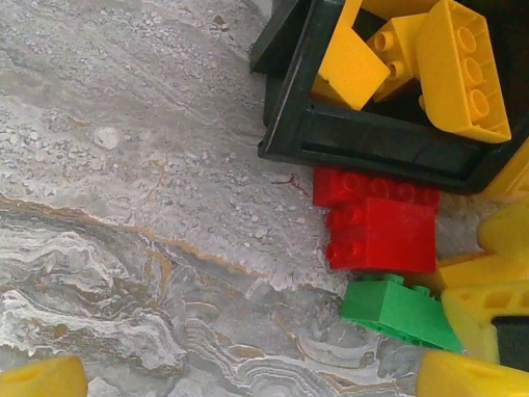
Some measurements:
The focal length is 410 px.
Q: Quick one: gripper-relative move to the black bin at [363, 151], all three components (centimetres)?
A: 5.1 right, 2.3 up, 10.9 forward
Q: I'm aiming for the red bricks at [378, 218]: left or right from here?
A: right
Q: What distance along the pointing axis separates the jaws from the red bricks at [378, 218] (centimetres)? Number only.
A: 9.9
